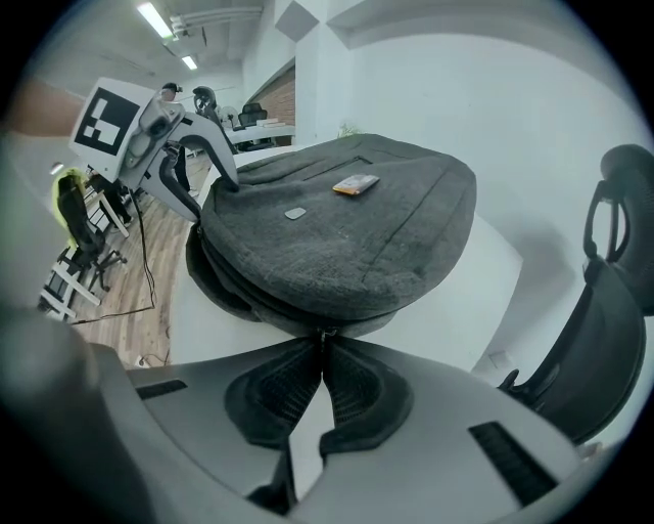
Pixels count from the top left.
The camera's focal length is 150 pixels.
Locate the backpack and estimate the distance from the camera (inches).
(347, 236), 5.9 in
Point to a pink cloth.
not in view
